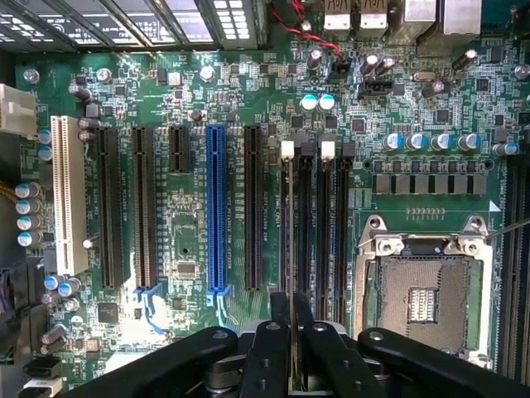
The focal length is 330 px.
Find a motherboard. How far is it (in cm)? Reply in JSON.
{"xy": [209, 182], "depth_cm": 17.6}
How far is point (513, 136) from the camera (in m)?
0.176
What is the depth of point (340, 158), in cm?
17.3
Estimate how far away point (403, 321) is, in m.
0.184
